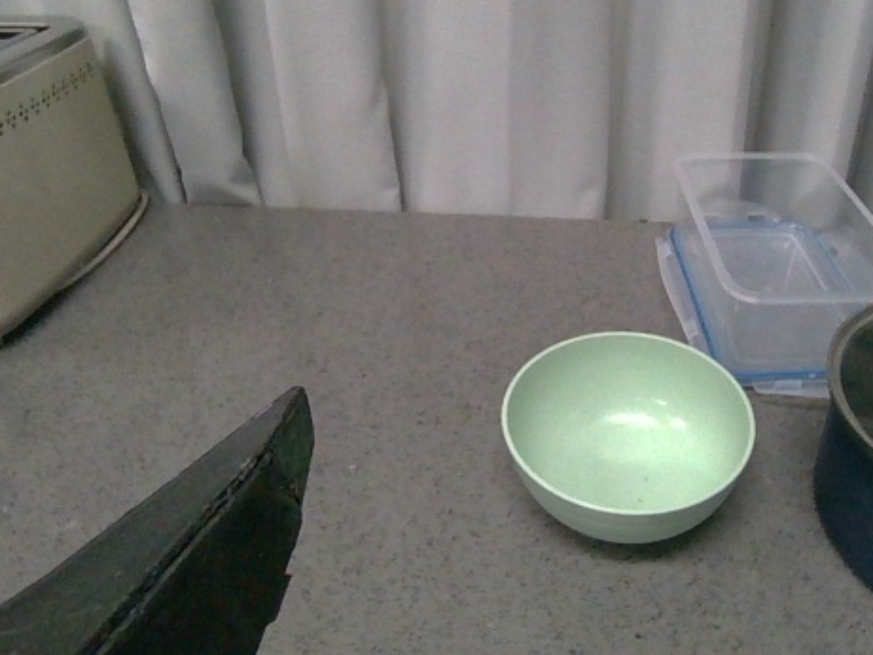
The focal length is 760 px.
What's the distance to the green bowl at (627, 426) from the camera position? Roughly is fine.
46 centimetres.
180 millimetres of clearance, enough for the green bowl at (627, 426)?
yes
